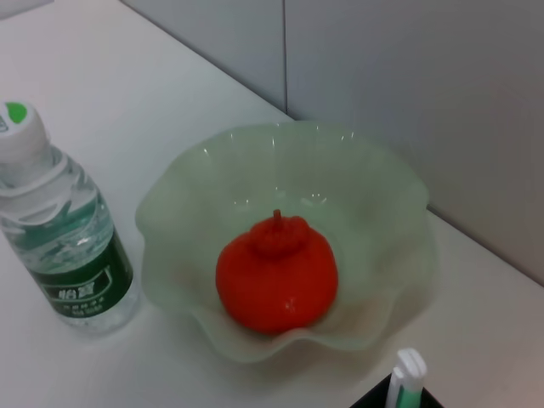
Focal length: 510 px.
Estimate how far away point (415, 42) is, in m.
0.363
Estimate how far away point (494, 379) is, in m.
0.344
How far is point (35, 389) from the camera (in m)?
0.348
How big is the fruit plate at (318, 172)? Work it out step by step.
Actual size ≈ 20.1 cm
Edges: (144, 256), (427, 224)
Apparent size = sqrt((427 - 144)^2 + (256 - 224)^2) = 285 px
